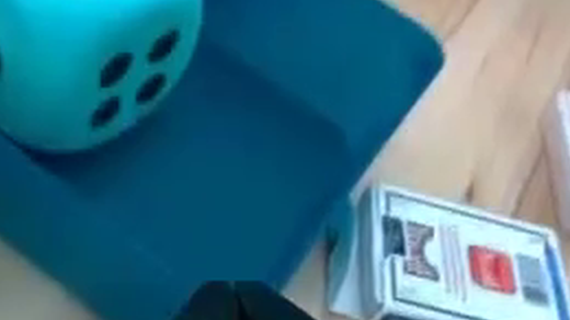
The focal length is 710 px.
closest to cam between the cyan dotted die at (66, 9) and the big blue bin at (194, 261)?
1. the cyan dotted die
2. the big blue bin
1.
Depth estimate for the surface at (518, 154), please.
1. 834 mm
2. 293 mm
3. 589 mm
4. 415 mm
4.
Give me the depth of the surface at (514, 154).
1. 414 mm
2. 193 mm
1.
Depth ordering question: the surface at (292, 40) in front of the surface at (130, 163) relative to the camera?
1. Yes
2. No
2.
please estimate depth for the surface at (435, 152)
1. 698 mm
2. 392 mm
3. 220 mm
2.
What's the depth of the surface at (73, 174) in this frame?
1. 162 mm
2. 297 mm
2.
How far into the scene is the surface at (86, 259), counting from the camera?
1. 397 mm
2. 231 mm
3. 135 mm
2.
